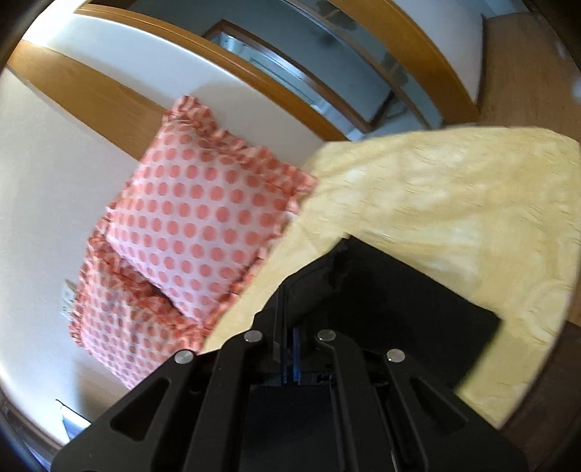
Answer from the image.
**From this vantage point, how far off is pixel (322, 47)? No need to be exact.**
It's about 70 inches away.

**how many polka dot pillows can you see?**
two

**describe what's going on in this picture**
it's a tilted view of a bedroom with a bed covered in a pale yellow patterned spread and dotted pillows at one end. something black is on the bed, and black jointed parts of the gripper come up from the bottom edge. there's white wall with wooden trim behind the bed and brown floor off to the right.

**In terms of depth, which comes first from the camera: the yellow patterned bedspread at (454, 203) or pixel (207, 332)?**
Looks like the yellow patterned bedspread at (454, 203).

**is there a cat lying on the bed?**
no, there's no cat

